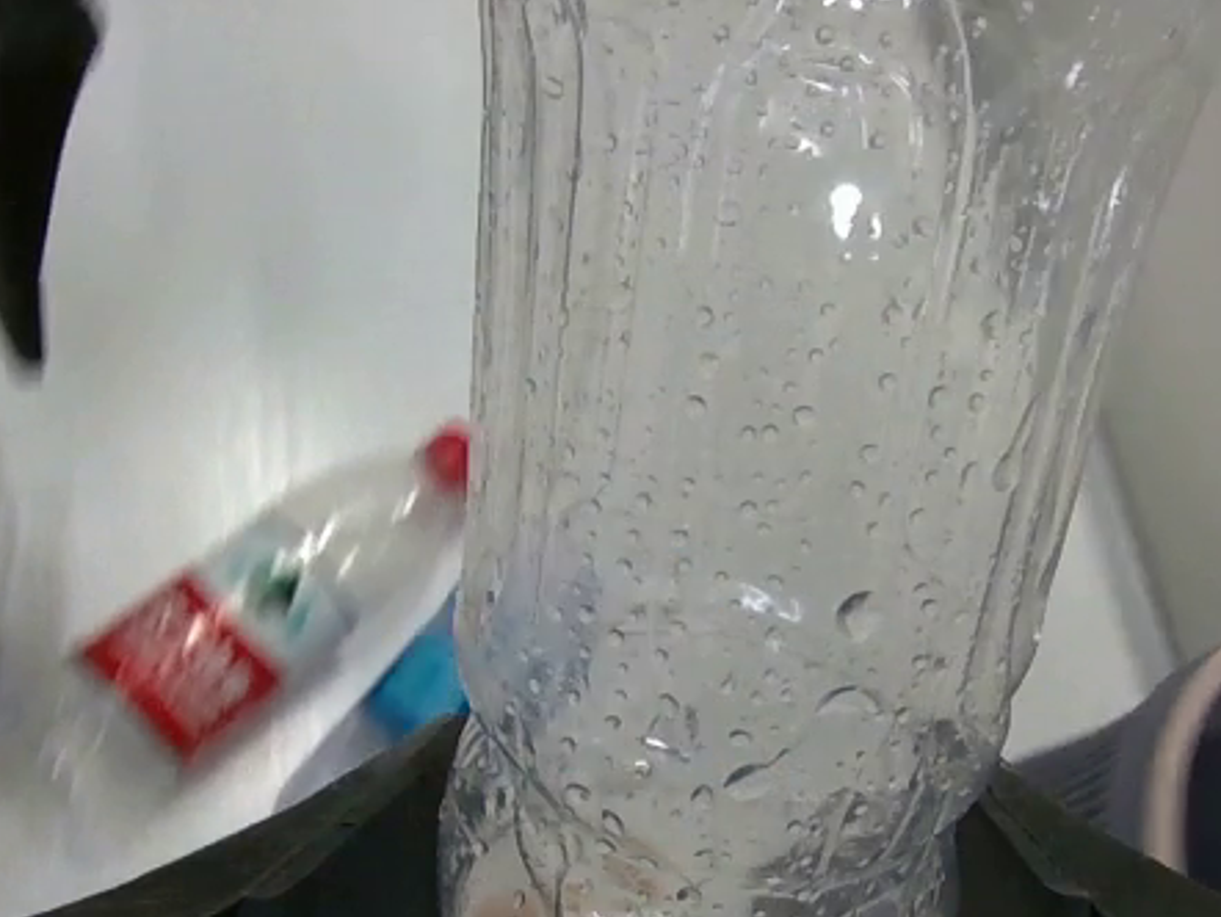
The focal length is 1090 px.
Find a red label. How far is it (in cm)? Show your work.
Location: (175, 655)
Edges: (131, 611), (234, 722)
Apparent span = √((234 - 131)² + (722 - 611)²) = 151 px
Actual span ≈ 5.7 cm
Distance = focal length × actual span / apparent span = 1090 × 5.7 / 151 = 41.1 cm
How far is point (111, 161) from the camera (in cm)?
51.3
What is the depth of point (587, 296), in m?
0.10
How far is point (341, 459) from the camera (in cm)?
51.1
